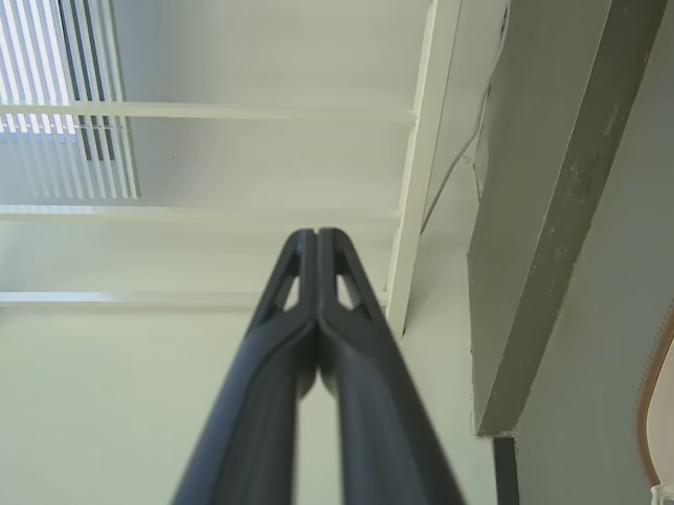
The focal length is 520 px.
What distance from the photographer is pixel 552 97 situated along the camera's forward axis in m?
0.76

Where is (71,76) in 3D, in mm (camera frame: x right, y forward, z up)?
(-442, 801, 293)

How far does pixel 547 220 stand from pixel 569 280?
0.13 meters

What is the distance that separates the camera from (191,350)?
1030 mm

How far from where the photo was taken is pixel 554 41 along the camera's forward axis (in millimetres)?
750

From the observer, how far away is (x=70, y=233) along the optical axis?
102.9 centimetres

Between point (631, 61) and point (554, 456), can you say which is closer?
point (631, 61)

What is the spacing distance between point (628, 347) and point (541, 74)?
41.4 cm

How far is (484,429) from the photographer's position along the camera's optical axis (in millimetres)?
1062

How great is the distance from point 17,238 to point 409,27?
2.961ft

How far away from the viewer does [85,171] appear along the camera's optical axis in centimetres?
94.8

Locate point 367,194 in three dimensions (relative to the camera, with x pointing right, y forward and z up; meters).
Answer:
(0.069, 1.127, 0.127)

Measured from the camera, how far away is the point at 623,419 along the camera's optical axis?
0.74 meters

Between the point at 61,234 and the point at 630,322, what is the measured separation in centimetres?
102.0

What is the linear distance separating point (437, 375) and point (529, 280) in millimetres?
319

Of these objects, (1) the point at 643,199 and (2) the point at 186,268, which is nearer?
(1) the point at 643,199

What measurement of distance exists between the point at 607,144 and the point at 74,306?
0.98m

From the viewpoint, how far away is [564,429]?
894 mm

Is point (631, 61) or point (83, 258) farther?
point (83, 258)

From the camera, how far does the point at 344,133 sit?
3.475 feet

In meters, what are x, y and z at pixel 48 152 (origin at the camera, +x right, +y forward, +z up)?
(-0.541, 0.912, 0.187)
